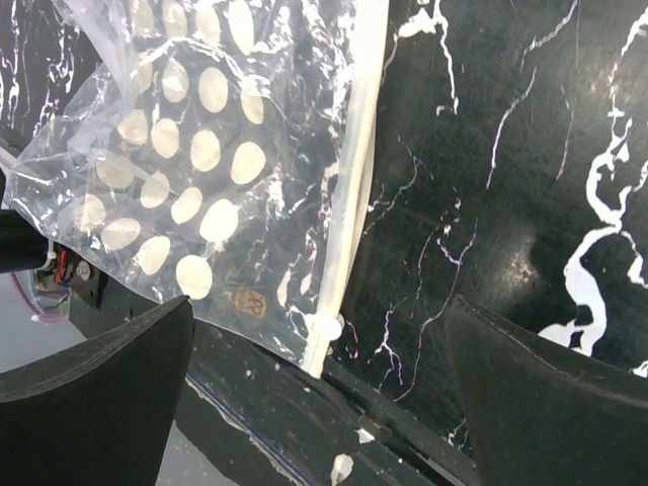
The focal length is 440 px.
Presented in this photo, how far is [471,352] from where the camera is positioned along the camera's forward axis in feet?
0.406

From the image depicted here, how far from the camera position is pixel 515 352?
9.5 cm

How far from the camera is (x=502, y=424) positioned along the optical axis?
10.2 cm

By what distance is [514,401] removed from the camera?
9.5 cm

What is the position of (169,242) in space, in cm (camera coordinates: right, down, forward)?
(-12.0, 0.0, 34.1)

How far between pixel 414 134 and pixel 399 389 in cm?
13.9

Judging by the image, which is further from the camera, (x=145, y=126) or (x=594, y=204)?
(x=145, y=126)

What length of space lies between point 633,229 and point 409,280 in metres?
0.102

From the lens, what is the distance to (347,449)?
274mm

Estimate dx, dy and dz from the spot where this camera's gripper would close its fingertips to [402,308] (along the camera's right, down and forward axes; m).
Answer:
(0.044, 0.015, 0.088)

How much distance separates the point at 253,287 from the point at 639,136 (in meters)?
0.227

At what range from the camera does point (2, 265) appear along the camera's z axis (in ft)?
1.317

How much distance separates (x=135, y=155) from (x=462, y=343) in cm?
31.9

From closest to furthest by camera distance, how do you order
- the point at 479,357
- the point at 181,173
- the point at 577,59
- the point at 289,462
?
1. the point at 479,357
2. the point at 577,59
3. the point at 289,462
4. the point at 181,173

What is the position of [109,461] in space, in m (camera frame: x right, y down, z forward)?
(-0.045, 0.046, 0.091)

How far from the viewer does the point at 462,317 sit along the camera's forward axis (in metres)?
0.132

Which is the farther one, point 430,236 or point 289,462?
point 289,462

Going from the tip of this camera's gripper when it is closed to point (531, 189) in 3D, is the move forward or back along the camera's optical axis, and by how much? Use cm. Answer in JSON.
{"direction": "forward", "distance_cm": 4.5}

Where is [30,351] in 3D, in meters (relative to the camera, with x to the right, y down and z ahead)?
(-0.363, 0.135, 0.538)

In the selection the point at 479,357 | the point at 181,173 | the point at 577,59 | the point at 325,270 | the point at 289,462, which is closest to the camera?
the point at 479,357

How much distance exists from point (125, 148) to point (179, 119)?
0.076m

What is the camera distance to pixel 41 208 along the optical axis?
43.8cm

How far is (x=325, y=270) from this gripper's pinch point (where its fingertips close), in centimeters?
11.5

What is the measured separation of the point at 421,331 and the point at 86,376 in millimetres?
180

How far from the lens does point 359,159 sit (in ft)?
0.793

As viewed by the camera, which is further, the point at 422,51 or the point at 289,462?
the point at 289,462

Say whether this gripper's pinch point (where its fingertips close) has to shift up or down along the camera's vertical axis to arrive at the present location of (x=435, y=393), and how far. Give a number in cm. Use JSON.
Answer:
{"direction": "down", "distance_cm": 5.9}
